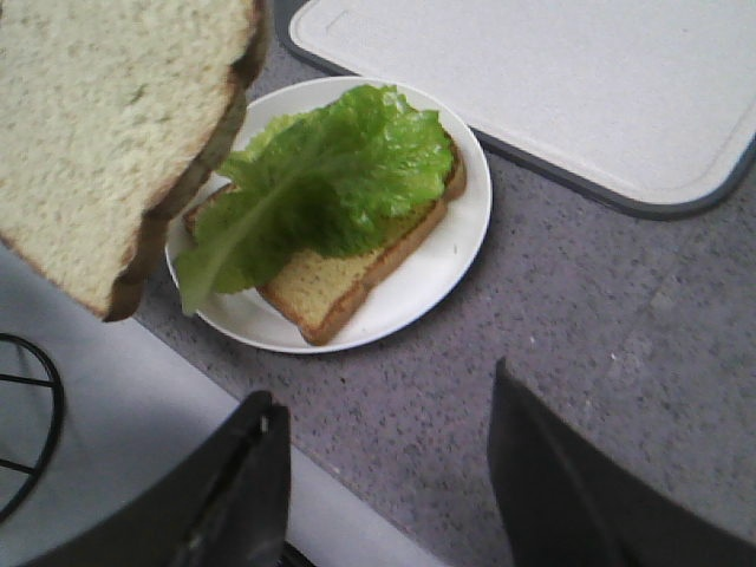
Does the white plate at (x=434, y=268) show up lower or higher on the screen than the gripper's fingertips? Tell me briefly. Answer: In the photo, the white plate at (x=434, y=268) appears higher than the gripper's fingertips.
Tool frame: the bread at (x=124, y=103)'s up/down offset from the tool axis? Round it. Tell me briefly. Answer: You need 5cm up.
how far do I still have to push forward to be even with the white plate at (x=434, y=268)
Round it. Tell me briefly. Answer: 19cm more.
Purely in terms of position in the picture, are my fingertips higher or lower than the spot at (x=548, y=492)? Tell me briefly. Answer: In the picture, the fingertips appear higher than the spot at (x=548, y=492).
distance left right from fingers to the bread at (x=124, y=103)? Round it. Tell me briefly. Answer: Should be 9cm left.
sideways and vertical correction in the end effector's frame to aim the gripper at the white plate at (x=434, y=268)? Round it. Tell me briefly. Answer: Move the gripper 3cm right and 4cm down.
